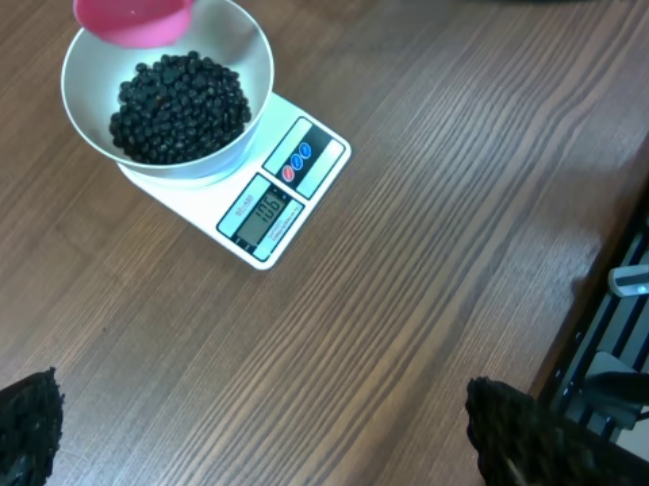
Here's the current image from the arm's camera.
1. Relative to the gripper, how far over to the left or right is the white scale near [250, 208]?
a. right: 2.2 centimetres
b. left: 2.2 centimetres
b.
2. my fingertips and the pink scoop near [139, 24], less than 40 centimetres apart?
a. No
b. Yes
b.
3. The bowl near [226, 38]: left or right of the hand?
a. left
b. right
a.
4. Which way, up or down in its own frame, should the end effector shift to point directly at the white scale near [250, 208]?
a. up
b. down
b.
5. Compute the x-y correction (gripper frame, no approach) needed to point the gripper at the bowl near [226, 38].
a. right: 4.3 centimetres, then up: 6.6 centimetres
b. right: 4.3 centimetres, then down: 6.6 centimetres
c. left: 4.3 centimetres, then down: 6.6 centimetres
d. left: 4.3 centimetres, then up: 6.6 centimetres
d.
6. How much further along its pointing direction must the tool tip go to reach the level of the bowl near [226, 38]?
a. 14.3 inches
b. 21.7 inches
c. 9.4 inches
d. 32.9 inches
a.
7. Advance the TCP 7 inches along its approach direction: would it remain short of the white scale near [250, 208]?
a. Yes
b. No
a.
